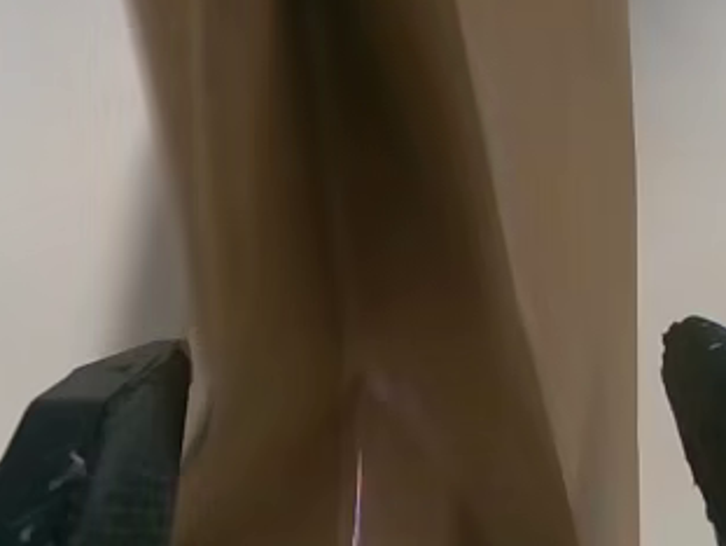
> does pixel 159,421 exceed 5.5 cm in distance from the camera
yes
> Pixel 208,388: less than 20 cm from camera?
yes
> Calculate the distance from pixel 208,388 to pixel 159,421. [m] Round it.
~0.02 m
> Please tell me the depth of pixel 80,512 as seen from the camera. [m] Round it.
0.07 m from the camera.
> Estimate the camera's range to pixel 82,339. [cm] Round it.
That's 22 cm.
